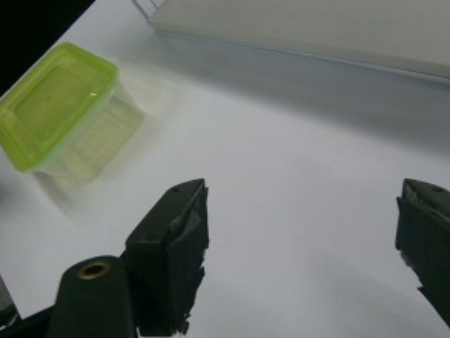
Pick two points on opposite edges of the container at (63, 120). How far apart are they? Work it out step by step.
Physical size ≈ 11.1 cm
Edge pixels: (18, 170), (116, 66)
Apparent size = √((116 - 18)² + (170 - 66)²) = 143 px
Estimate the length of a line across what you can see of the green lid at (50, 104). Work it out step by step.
Physical size ≈ 11.1 cm
Edge pixels: (5, 150), (98, 57)
Apparent size = √((98 - 5)² + (150 - 57)²) = 132 px
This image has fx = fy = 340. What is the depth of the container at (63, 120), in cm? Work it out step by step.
Distance from the camera = focal length · physical size / apparent size = 340 · 11.1 / 143 = 26.4 cm
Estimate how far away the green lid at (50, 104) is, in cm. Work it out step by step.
Distance from the camera = focal length · physical size / apparent size = 340 · 11.1 / 132 = 28.6 cm
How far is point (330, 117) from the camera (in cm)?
22.3
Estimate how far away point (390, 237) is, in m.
0.17
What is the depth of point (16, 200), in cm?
32.4
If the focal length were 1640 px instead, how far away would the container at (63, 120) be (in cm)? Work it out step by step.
Distance from the camera = focal length · physical size / apparent size = 1640 · 11.1 / 143 = 127.3 cm
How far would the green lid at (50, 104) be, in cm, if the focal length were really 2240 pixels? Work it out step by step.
Distance from the camera = focal length · physical size / apparent size = 2240 · 11.1 / 132 = 188.4 cm
